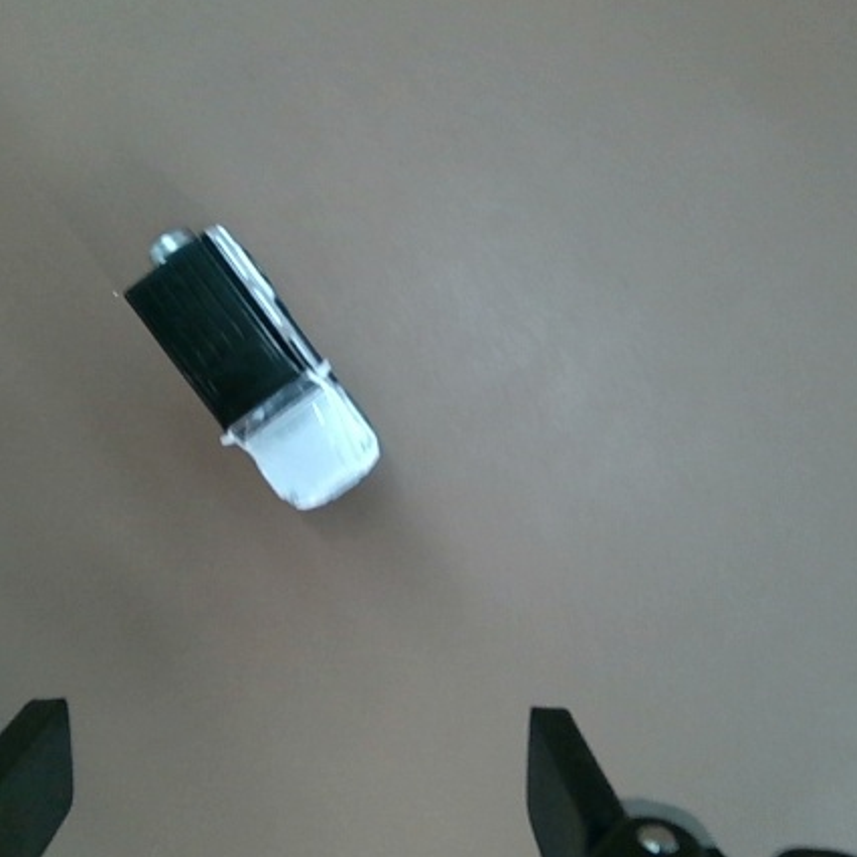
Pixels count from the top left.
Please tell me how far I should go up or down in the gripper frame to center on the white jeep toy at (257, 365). Up by 72 millimetres.
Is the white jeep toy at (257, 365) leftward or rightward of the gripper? Left.
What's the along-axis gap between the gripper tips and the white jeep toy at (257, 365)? Approximately 160 millimetres.
